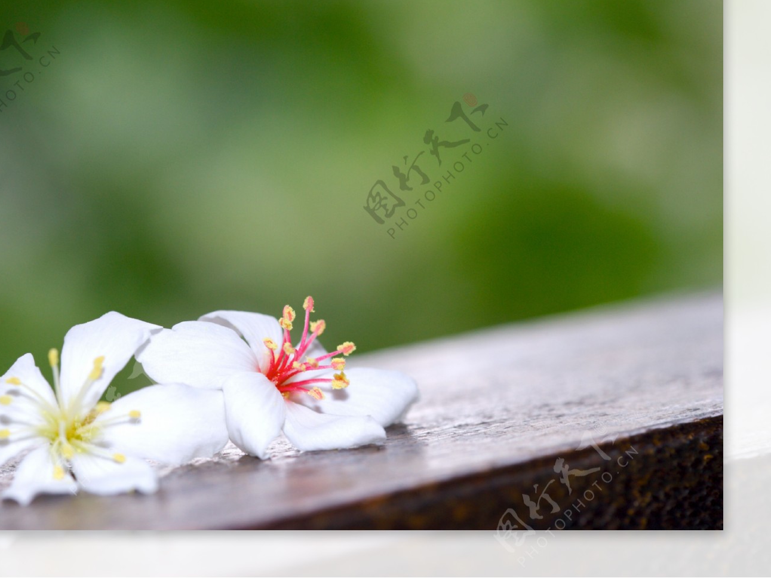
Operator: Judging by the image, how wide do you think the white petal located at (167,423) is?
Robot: I'd put it at 1.3 cm.
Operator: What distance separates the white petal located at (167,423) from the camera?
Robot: Somewhere near 20.4 cm.
